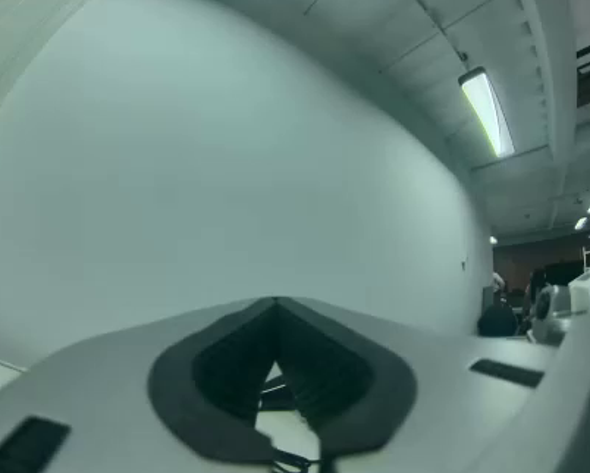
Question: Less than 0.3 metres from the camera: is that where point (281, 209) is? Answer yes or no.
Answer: No.

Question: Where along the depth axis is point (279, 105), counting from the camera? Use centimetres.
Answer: 72.6 centimetres.

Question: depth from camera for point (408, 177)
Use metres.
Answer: 1.293 metres.

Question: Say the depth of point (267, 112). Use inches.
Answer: 27.2 inches.

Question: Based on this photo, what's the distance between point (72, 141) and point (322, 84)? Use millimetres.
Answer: 1010 millimetres.

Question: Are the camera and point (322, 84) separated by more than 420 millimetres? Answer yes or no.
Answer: Yes.

